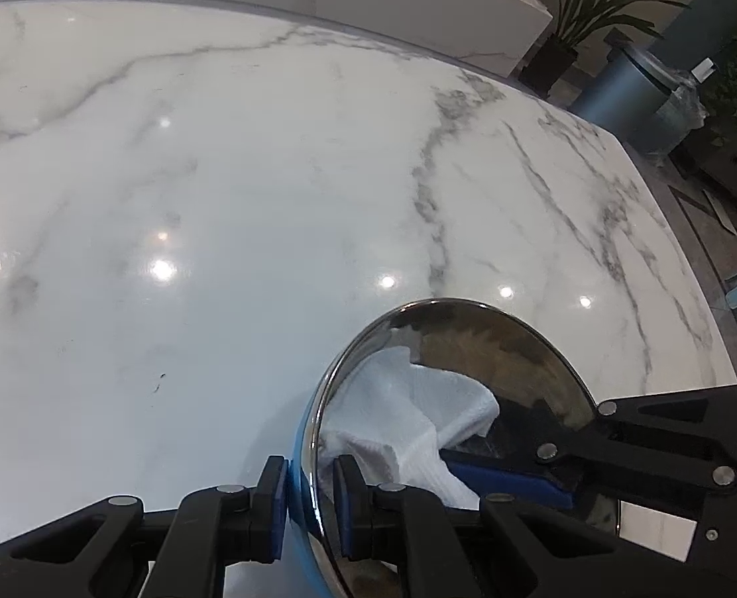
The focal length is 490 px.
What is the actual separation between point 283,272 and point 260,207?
4.2 cm

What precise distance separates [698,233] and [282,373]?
2280mm

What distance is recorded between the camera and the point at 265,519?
97 mm

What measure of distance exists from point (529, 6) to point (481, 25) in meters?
0.176

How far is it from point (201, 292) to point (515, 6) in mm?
1536

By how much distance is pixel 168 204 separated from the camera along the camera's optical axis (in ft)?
0.758

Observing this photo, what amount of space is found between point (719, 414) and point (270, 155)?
0.258m

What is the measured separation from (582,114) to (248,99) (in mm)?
1719

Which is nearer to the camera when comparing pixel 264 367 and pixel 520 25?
pixel 264 367

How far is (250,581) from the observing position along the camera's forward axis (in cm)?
15.9

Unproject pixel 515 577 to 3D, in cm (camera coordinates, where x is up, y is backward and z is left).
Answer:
(-4.5, -7.1, -2.6)

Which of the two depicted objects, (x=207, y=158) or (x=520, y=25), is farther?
(x=520, y=25)

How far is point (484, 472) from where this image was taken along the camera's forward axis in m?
0.162

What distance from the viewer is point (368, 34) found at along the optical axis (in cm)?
133.4

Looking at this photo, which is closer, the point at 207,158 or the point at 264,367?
the point at 264,367

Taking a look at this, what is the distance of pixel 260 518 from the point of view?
9.7 centimetres

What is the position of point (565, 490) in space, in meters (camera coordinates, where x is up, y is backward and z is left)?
(-0.059, -0.140, -0.064)

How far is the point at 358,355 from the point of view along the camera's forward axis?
0.168 m

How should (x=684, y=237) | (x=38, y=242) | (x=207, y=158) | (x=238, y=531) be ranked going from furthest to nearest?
1. (x=684, y=237)
2. (x=207, y=158)
3. (x=38, y=242)
4. (x=238, y=531)

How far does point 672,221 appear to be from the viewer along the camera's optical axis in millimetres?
1714

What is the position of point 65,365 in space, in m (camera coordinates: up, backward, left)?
(-0.025, -0.169, 0.120)

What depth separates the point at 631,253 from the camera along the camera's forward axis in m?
0.434

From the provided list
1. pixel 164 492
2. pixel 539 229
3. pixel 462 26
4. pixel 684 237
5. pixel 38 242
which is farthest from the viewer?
pixel 684 237
